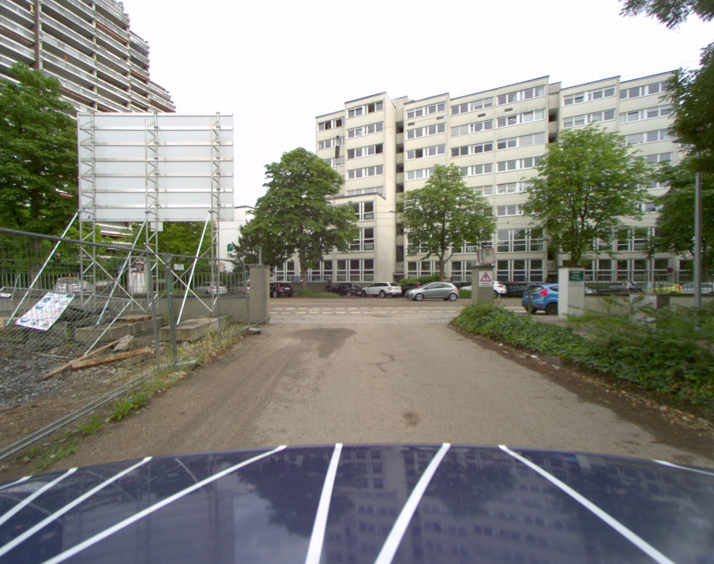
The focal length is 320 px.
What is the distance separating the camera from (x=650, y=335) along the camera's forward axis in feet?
13.5

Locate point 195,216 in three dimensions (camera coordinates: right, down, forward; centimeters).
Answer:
(-521, -210, 995)

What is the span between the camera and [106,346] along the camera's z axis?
7123 mm

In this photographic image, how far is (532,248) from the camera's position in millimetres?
41411

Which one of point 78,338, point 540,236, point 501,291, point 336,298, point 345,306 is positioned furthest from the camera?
point 540,236

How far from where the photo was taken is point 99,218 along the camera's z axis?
9745 millimetres

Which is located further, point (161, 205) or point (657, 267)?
point (657, 267)

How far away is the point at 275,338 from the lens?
8805 millimetres

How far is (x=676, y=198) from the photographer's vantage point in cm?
1523

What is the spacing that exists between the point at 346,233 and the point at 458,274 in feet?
67.1

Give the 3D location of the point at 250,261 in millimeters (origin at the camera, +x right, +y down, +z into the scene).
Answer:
(-11292, -2176, 32990)

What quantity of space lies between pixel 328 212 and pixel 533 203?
20696 millimetres

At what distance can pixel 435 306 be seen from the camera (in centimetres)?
1973

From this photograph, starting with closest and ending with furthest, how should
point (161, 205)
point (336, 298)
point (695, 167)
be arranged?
point (695, 167), point (161, 205), point (336, 298)

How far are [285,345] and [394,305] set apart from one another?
13778 millimetres

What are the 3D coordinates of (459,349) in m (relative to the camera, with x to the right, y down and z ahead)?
(2.29, 1.52, 7.32)

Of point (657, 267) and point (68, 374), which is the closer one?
point (68, 374)

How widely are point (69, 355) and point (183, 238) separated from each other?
26191mm

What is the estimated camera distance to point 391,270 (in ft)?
142

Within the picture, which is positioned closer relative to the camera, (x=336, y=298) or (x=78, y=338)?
(x=78, y=338)

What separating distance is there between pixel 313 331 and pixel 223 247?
132 feet

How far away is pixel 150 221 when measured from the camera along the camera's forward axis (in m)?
9.86

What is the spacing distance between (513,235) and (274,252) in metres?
28.9
